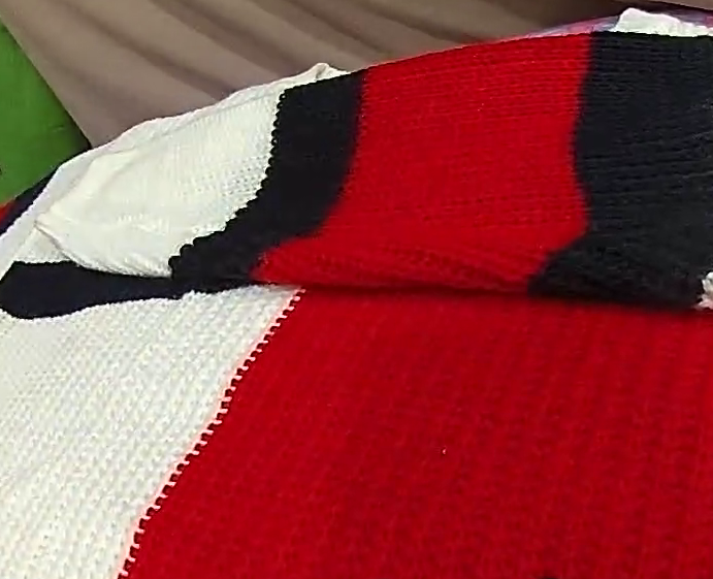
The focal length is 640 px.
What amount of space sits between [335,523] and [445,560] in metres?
0.030

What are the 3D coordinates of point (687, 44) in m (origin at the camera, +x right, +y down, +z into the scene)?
(0.129, -0.110, 0.230)

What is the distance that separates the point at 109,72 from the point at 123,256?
35.5 centimetres

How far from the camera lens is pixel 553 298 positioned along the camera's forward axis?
0.175 meters

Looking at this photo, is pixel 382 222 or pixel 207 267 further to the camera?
pixel 207 267

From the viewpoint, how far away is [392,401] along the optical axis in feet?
0.548

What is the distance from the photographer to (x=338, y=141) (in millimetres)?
282

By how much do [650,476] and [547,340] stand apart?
0.051 m

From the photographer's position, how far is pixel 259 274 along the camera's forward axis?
243 mm

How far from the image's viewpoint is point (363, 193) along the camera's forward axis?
0.251 meters

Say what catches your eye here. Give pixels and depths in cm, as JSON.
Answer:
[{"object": "knitted sweater", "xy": [565, 455], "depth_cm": 13.3}]

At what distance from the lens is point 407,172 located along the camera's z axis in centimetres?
24.7

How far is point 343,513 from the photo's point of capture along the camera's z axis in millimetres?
145

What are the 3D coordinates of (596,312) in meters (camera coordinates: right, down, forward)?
(0.064, 0.005, 0.164)

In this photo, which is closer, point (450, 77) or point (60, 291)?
point (450, 77)

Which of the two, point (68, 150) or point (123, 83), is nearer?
point (123, 83)

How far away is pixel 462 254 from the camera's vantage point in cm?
19.8

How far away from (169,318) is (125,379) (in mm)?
32
